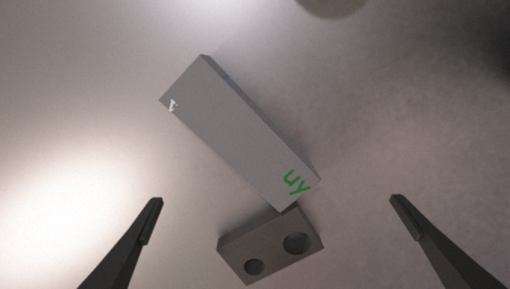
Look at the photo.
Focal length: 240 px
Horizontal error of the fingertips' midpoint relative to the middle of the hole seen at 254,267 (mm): 122
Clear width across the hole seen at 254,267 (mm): 20
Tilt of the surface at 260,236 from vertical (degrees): 90
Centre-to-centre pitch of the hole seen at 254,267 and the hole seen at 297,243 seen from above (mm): 46
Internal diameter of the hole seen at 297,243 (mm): 25
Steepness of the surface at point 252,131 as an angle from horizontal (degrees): 0
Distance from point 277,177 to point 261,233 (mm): 66
